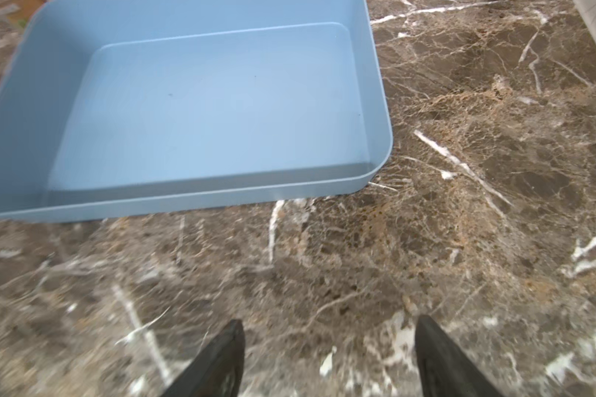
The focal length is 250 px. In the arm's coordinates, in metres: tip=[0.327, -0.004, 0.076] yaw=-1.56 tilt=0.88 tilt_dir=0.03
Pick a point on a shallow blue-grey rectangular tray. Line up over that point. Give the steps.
Shallow blue-grey rectangular tray: pixel (181, 96)
Where the gripper would land: (333, 321)
Error right in the image ~ -0.132 m
Error up in the image ~ 0.163 m
Image right, in the arm's axes = (cos(yaw), sin(yaw)) = (cos(-1.56), sin(-1.56)) = (0.011, -1.000)
Image up, in the arm's axes = (-sin(yaw), cos(yaw)) = (1.000, 0.011)
Move = error right * image right + error up * image up = -0.132 * (0.011, -1.000) + 0.163 * (1.000, 0.011) = (0.162, 0.134) m
Target = tip + move = (0.327, -0.004) + (0.162, 0.134) = (0.489, 0.130) m
Length of the move = sqrt(0.162**2 + 0.134**2) = 0.210 m
Lined up already (within 0.02 m)? 0.210 >= 0.02, so no
